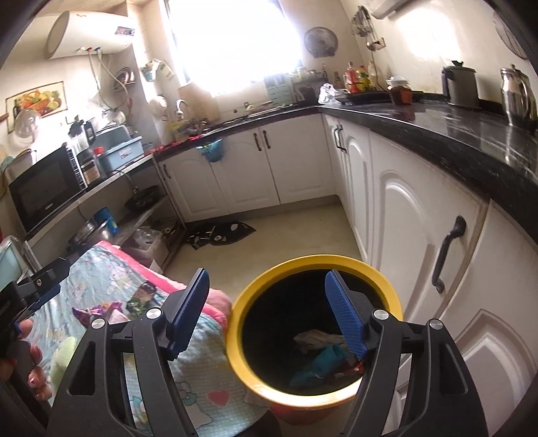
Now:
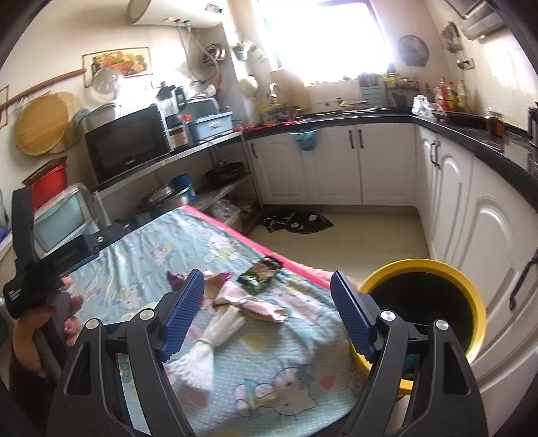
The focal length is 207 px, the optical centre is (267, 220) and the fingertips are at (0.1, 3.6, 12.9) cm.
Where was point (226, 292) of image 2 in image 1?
[112, 320]
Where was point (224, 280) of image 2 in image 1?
[113, 309]
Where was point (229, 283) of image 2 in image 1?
[115, 312]
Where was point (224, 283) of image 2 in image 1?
[112, 312]
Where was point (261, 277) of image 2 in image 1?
[142, 302]
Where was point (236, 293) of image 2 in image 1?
[120, 320]
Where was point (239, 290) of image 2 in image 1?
[122, 317]
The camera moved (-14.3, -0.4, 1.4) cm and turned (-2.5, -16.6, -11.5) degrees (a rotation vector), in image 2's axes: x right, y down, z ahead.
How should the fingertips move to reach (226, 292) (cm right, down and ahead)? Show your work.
In image 1: (112, 320)
Lens distortion: too large to triangulate
Estimated depth ≈ 30.6 cm
Right of the camera ≈ -6.4 cm
Down from the camera ≈ 11.2 cm
Offset = (right, down, depth) − fingertips = (-6.4, 11.2, 30.6) − (0.1, 3.6, 12.9) = (-6.5, 7.6, 17.7) cm
Would the fingertips close on that exact spot? no
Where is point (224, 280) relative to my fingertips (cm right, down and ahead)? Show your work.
In image 1: (113, 309)
Lens distortion: too large to triangulate
Estimated depth ≈ 34.8 cm
Right of the camera ≈ -7.5 cm
Down from the camera ≈ 10.4 cm
Offset = (right, down, depth) − fingertips = (-7.5, 10.4, 34.8) − (0.1, 3.6, 12.9) = (-7.6, 6.8, 21.9) cm
Would the fingertips close on that exact spot? no
